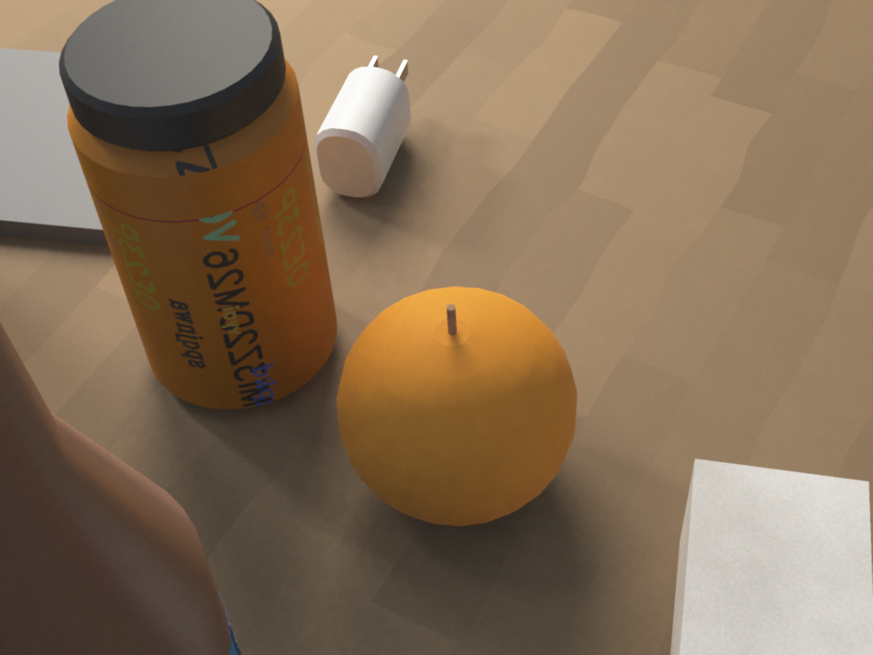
So how far away from us is the plug at column 363, row 130 in this picture? 45.7 centimetres.
What is the depth value of the jar at column 204, row 193? 33.7 centimetres.
Identify the one closer to the camera: the spot at pixel column 62, row 290 or the spot at pixel column 404, row 567. The spot at pixel column 404, row 567.
If you measured straight from the jar at column 204, row 193 to the plug at column 363, row 130 with a ruler, what would you get? 13.1 centimetres.
depth check: the spot at pixel column 44, row 110 vs the spot at pixel column 258, row 110, which is farther The spot at pixel column 44, row 110.
